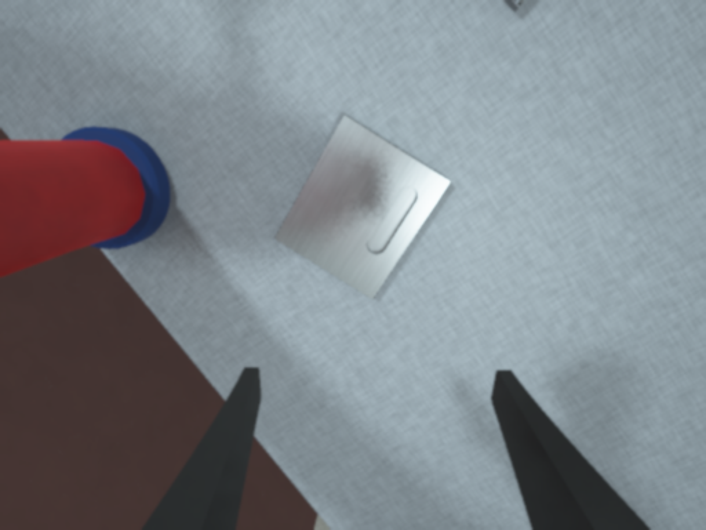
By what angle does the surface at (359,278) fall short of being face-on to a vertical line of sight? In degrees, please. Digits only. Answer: 0
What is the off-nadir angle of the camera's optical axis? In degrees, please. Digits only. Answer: 16
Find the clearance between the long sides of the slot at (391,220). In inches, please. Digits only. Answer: 0.6
